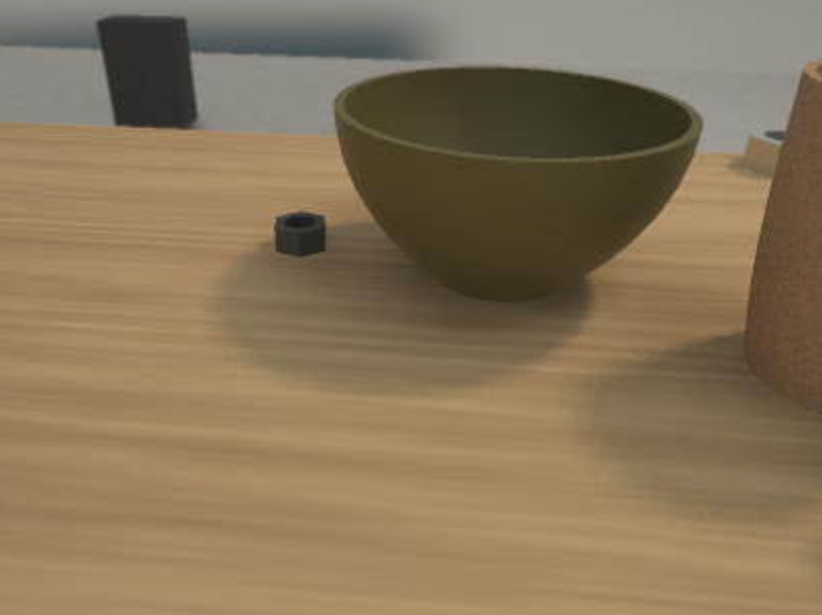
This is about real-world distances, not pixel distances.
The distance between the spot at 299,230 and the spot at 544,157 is 10.5 cm.
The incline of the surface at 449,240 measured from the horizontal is 63 deg.
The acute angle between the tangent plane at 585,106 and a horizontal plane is 79 deg.
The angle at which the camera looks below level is 30 deg.
